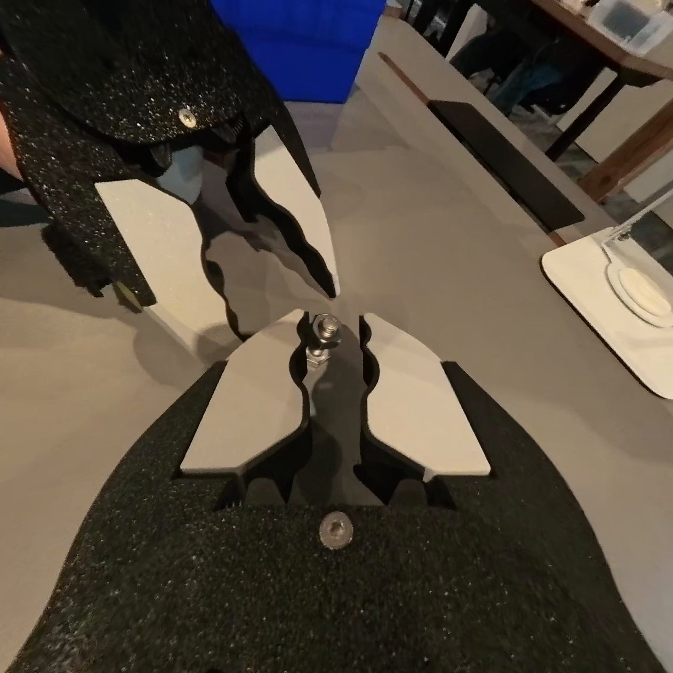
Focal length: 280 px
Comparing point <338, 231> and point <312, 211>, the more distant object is point <338, 231>.
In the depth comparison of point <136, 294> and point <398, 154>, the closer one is point <136, 294>.
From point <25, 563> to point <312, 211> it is 18 cm.
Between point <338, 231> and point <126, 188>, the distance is 15 cm.
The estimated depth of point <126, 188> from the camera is 9 cm.
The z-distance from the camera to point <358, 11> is 25 cm.
